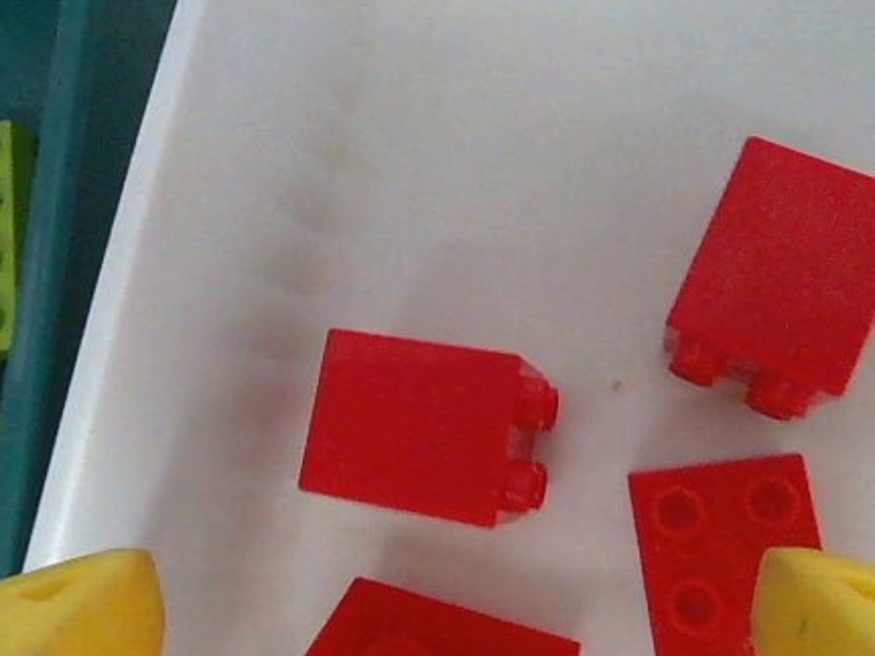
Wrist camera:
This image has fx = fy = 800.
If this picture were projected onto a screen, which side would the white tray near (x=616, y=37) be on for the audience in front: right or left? Right
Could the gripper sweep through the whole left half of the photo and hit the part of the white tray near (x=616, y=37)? No
